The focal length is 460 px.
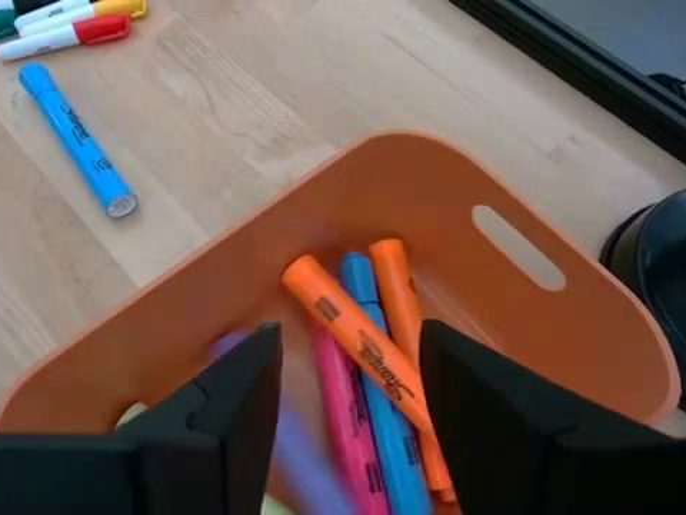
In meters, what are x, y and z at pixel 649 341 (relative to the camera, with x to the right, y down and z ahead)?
(0.107, 0.029, 0.171)

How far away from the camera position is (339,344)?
0.21 m

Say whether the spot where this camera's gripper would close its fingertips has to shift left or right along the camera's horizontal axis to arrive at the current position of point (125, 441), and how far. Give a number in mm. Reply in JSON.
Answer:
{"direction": "left", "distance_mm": 18}

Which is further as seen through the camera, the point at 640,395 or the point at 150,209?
the point at 150,209

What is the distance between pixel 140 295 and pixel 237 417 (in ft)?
0.34

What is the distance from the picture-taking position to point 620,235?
27.5cm

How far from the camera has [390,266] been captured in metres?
0.22

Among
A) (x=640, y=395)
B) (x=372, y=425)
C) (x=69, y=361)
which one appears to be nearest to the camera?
(x=69, y=361)

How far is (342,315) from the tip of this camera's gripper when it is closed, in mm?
94

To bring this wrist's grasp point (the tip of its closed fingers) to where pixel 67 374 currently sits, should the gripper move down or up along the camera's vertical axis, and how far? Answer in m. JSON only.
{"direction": "down", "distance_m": 0.020}

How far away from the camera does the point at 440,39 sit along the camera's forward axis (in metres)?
0.34

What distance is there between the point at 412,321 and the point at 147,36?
0.26m

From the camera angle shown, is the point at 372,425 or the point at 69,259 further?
the point at 69,259

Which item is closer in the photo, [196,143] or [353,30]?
[196,143]

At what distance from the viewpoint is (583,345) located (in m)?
0.19

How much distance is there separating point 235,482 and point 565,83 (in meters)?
0.35

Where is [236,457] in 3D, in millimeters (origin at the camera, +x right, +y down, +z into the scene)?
(-15, 28, 64)

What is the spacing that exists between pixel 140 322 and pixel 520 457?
0.14 meters

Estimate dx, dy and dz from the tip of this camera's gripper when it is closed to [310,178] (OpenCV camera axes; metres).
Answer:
(-0.014, -0.050, 0.072)

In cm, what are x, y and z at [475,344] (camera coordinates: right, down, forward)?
(2.6, 1.7, 9.3)

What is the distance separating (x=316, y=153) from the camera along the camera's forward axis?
0.28m

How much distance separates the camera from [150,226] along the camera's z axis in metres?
0.25

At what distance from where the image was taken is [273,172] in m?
0.27

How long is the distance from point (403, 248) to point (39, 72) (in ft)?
0.80

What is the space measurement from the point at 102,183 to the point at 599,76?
1.046 ft

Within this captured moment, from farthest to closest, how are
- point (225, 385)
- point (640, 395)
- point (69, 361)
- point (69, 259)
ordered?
point (69, 259) > point (640, 395) > point (69, 361) > point (225, 385)

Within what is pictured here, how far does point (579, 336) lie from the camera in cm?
19.6
